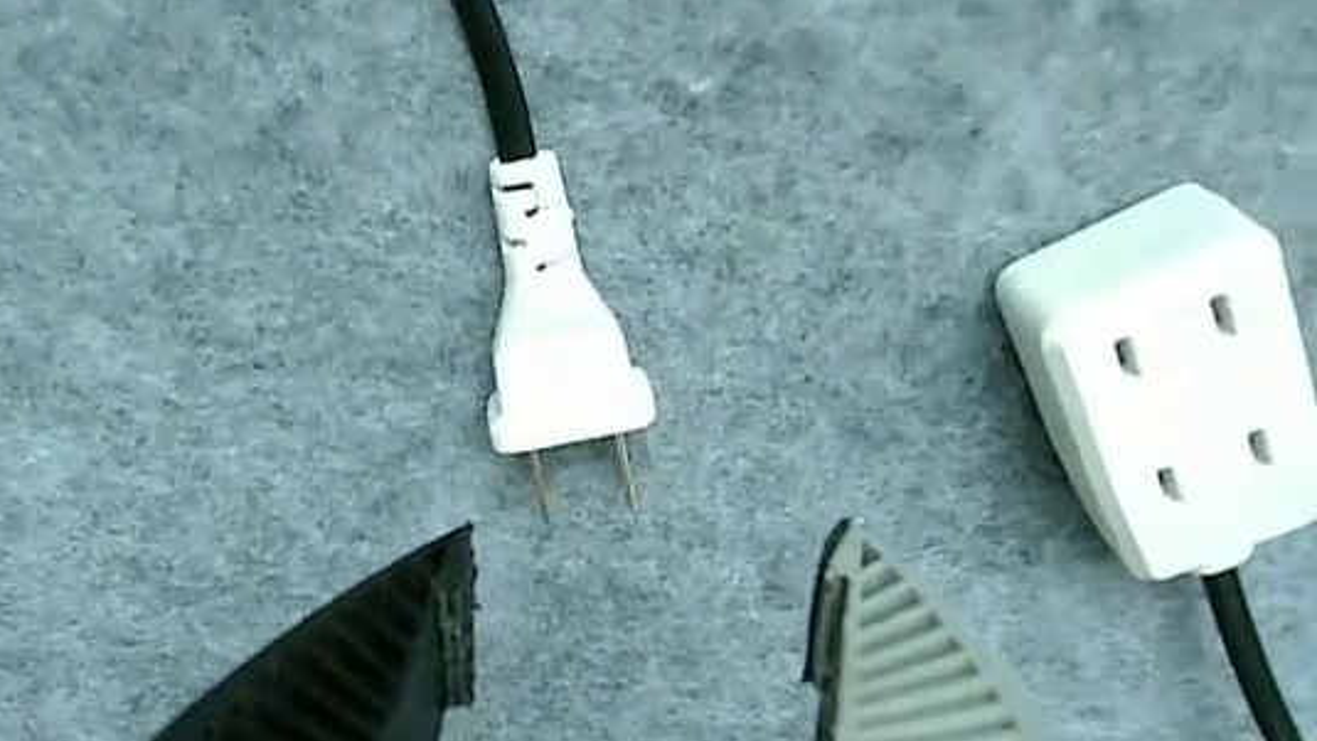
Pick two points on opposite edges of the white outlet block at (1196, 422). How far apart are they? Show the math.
Real span ≈ 5.0 cm
Edge pixels: (1115, 215), (1248, 554)
Span in pixels = √((1248 - 1115)² + (554 - 215)²) = 364 px
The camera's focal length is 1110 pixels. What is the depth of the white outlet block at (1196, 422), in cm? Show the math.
Depth = focal length × real span / span in pixels = 1110 × 5.0 / 364 = 15.2 cm
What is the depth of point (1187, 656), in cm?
18.8
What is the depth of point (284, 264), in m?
0.158
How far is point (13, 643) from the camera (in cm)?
18.9
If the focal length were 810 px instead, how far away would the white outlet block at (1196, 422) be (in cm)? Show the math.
Depth = focal length × real span / span in pixels = 810 × 5.0 / 364 = 11.1 cm
